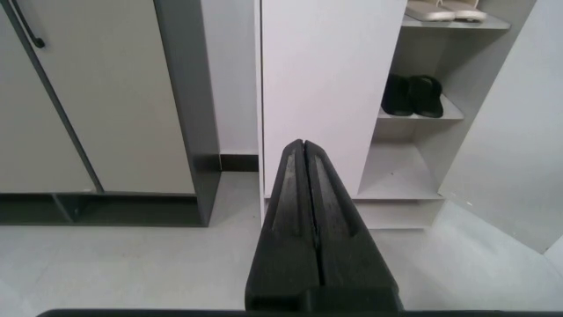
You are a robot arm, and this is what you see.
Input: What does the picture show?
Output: A dark gripper points across a pale floor toward grey and white cabinets, one of them open with footwear on its shelves.
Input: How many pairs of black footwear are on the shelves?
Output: There is one pair of black footwear.
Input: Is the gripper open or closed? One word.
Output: Closed
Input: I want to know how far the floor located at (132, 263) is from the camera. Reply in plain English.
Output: Somewhere near 29.6 inches.
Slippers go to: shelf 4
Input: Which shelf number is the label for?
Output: Shelf 4
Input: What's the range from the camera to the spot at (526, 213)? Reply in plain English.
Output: I'd say 23.8 inches.
